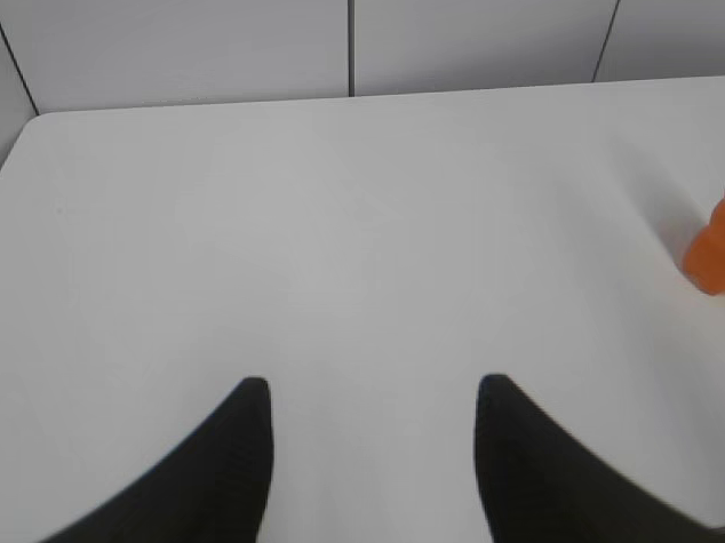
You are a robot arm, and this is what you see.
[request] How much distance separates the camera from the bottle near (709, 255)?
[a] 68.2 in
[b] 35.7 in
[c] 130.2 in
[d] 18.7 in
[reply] [d] 18.7 in
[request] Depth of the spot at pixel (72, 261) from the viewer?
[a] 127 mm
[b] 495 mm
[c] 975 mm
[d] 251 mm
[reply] [b] 495 mm
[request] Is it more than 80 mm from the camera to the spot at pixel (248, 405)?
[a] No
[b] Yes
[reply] [b] Yes
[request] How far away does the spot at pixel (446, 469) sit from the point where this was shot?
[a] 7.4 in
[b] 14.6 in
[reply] [b] 14.6 in
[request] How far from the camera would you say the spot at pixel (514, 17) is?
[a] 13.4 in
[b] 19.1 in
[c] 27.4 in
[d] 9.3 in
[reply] [c] 27.4 in
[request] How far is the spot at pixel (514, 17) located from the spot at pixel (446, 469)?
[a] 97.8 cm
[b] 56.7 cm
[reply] [b] 56.7 cm
